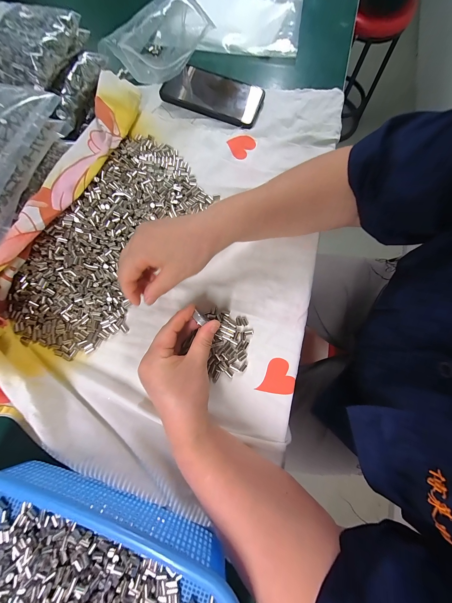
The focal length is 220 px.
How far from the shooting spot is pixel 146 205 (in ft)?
1.00

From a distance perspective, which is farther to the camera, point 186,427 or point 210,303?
point 210,303

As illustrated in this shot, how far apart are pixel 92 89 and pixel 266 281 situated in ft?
1.31

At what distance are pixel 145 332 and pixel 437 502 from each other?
303mm

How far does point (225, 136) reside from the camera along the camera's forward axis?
1.146 feet

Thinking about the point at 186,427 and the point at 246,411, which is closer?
the point at 186,427

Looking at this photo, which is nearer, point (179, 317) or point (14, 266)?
point (179, 317)

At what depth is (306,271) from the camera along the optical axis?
0.960 ft

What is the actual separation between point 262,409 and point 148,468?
13.8 centimetres

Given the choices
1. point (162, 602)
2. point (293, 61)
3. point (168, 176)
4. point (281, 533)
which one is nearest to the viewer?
point (281, 533)

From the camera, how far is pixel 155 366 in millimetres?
202

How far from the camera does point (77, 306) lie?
0.28m

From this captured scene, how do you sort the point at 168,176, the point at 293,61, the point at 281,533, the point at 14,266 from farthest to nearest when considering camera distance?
1. the point at 293,61
2. the point at 168,176
3. the point at 14,266
4. the point at 281,533

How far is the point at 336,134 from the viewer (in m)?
0.35

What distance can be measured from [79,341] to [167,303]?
0.12m

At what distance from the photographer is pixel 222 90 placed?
358 millimetres

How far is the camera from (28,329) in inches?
10.86

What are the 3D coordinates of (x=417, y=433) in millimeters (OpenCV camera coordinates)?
(158, 109, 179)

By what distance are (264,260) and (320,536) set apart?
0.925 feet

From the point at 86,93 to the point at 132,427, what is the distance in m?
0.47

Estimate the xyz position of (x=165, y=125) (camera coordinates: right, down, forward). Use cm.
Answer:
(-9.9, -28.7, 35.4)

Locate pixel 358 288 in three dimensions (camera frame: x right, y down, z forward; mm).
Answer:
(259, -25, 424)

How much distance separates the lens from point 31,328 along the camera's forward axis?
0.28 meters
